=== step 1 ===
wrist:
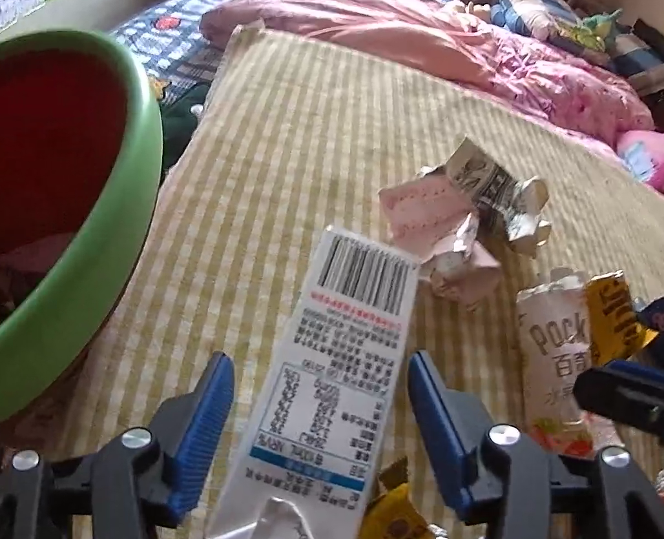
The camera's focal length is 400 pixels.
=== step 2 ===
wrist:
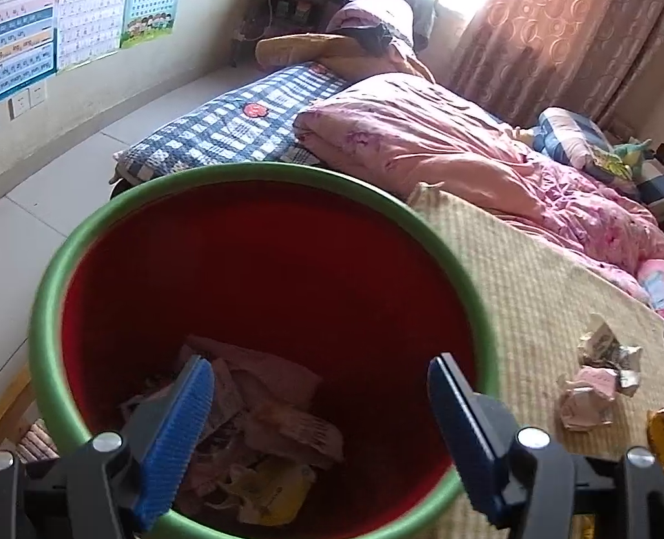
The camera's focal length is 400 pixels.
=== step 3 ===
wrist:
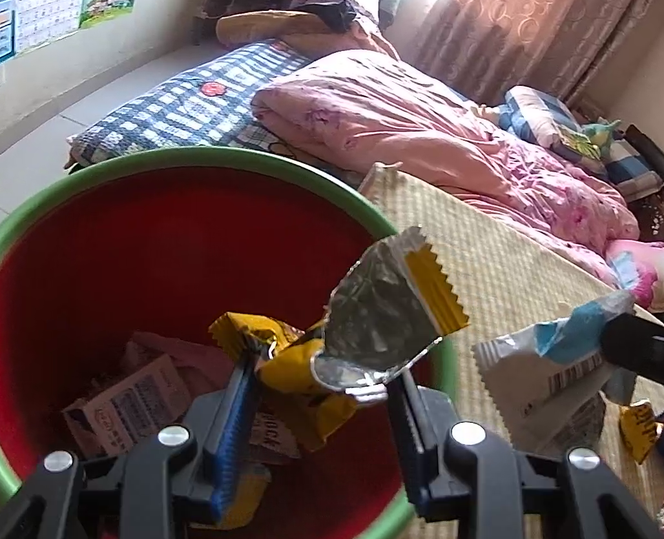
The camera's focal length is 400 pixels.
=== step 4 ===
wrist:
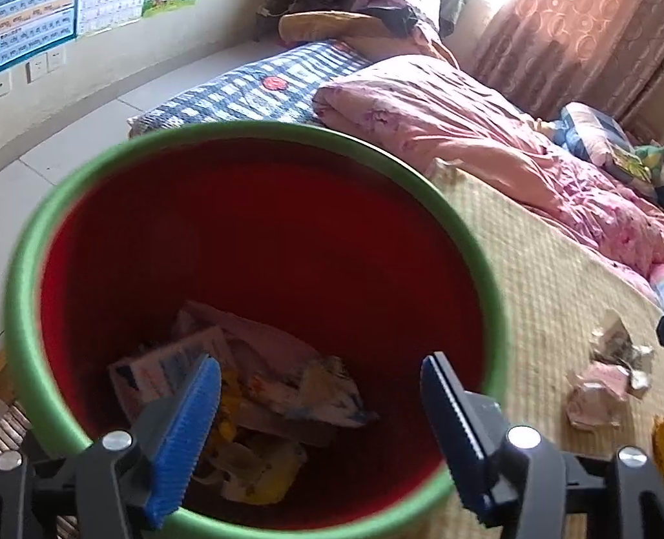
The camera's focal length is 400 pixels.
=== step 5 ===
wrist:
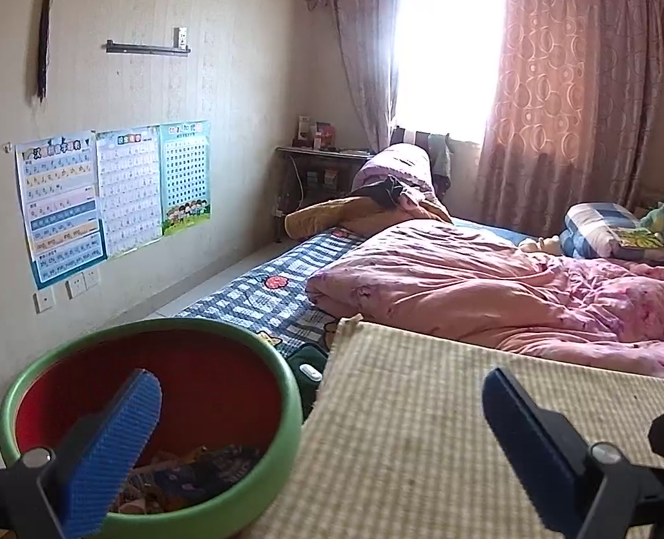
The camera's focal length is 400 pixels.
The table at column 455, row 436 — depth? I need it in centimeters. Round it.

32 centimeters

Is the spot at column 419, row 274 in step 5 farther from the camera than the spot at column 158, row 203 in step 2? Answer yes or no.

yes

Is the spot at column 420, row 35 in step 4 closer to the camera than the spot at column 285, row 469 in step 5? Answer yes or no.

no

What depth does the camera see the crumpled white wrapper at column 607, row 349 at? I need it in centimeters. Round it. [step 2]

30 centimeters

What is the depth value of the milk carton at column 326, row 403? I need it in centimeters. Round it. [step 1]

10 centimeters

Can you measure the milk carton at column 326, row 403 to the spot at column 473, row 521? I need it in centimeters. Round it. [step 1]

5 centimeters

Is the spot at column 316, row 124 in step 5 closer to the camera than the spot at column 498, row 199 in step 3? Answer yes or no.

no

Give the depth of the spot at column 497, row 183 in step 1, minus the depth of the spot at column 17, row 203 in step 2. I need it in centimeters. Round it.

-91 centimeters

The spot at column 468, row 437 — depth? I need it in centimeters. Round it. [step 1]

8 centimeters

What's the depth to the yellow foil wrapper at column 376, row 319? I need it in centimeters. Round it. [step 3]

10 centimeters

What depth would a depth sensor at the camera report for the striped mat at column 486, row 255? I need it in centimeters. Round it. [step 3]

37 centimeters

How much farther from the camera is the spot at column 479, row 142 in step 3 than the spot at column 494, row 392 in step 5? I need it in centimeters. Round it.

109 centimeters

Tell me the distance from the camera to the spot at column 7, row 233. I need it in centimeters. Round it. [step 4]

96 centimeters

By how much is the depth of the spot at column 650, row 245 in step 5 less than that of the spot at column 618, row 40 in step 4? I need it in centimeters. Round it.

45 centimeters

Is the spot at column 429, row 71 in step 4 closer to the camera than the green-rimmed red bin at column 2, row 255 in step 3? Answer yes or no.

no

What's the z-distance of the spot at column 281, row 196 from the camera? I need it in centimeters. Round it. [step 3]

25 centimeters

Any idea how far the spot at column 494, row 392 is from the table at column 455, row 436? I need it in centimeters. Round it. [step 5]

26 centimeters

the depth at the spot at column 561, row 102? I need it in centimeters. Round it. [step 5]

222 centimeters

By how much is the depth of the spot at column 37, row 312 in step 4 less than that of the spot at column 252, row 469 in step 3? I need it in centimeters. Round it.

19 centimeters

